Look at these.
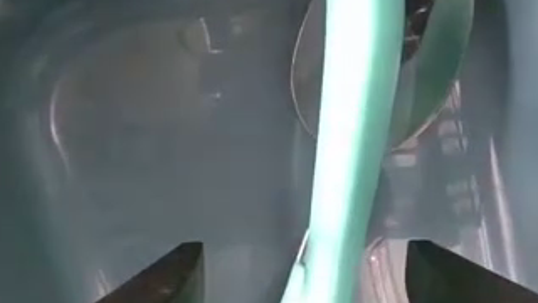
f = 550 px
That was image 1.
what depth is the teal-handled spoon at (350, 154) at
10.4 centimeters.
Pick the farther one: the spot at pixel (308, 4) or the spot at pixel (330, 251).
The spot at pixel (308, 4).
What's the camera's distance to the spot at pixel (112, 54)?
13.9 centimeters.
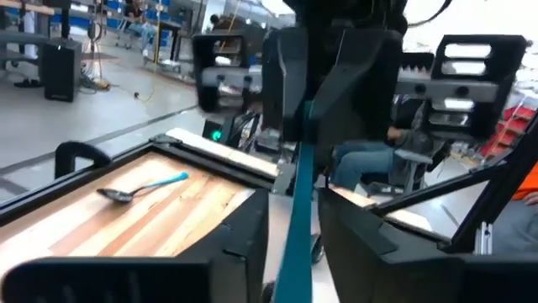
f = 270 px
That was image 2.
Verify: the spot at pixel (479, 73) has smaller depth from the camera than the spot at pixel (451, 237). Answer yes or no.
Yes.
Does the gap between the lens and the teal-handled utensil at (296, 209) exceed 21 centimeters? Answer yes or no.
No.
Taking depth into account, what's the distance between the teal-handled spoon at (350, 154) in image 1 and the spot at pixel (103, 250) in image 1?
7.8 centimeters.
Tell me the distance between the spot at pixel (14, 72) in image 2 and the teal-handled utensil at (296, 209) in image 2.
443.5 centimeters.
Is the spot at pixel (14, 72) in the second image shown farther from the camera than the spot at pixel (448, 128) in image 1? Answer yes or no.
Yes.
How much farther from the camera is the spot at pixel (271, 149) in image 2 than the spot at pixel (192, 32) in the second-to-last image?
247.7 centimeters.
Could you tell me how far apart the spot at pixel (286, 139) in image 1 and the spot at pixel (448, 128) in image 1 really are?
4.2 centimeters.
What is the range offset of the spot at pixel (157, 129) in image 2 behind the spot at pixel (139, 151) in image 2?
242.9 centimeters.
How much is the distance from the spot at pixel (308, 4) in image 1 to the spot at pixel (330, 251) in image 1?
6.3 centimeters.
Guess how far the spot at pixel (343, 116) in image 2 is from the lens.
13.2 centimeters.
